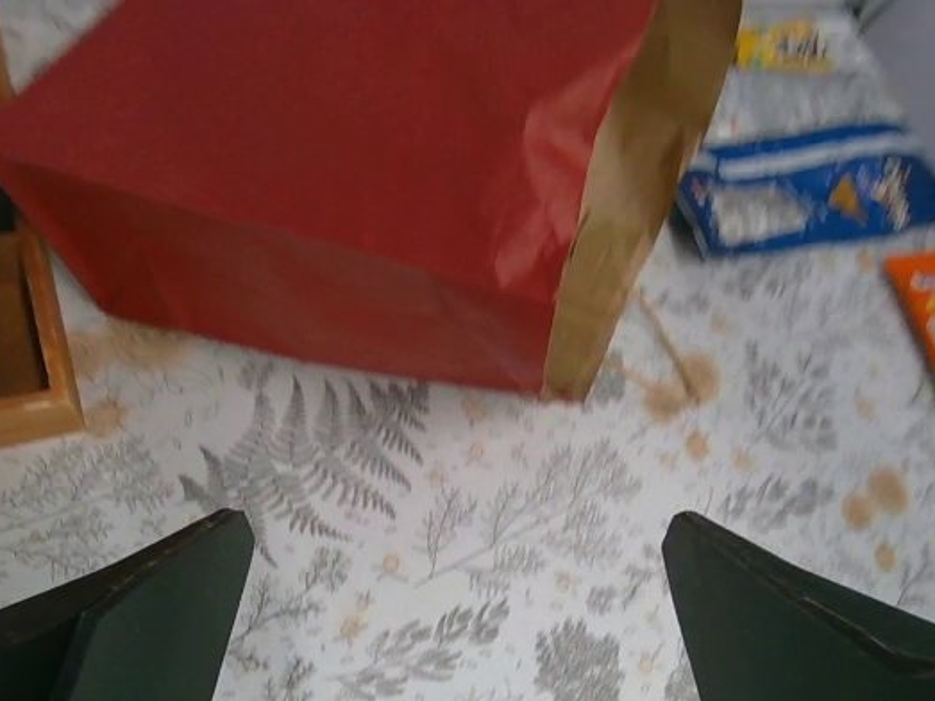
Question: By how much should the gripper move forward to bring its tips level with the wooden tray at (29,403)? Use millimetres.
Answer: The along-axis distance from the fingertips to the wooden tray at (29,403) works out to 133 millimetres.

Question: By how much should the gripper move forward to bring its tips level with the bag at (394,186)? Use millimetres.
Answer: The along-axis distance from the fingertips to the bag at (394,186) works out to 132 millimetres.

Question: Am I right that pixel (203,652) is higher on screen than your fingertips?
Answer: No.

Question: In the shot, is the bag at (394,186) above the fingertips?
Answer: Yes.

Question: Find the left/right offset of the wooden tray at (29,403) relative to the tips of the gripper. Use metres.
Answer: The left-right offset of the wooden tray at (29,403) with respect to the end effector is 0.198 metres left.

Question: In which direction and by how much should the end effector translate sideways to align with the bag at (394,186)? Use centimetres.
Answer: The off-center distance of the bag at (394,186) from the gripper centerline is 2.2 centimetres left.

